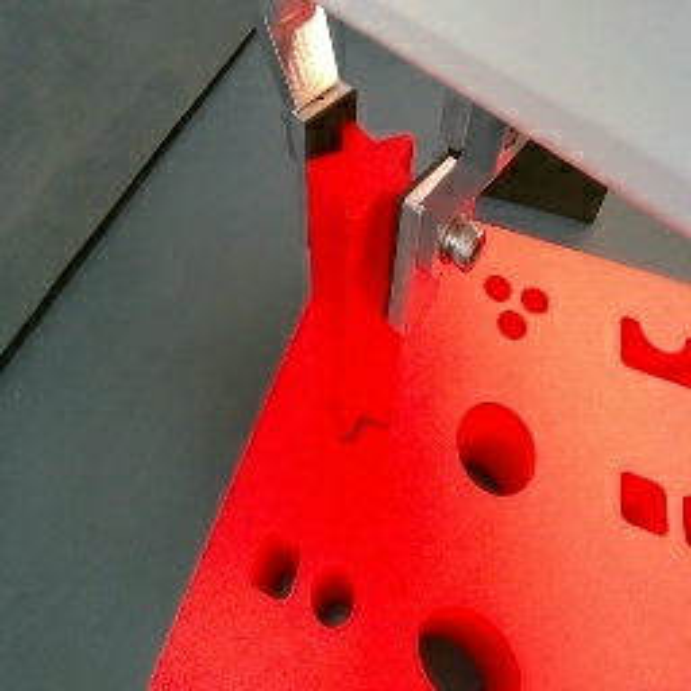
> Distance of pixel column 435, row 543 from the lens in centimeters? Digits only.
17.6
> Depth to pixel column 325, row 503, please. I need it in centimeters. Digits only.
18.5
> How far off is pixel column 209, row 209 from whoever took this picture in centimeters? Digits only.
35.1
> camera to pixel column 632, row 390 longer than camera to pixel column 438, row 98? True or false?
false
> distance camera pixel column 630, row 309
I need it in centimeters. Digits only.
22.7
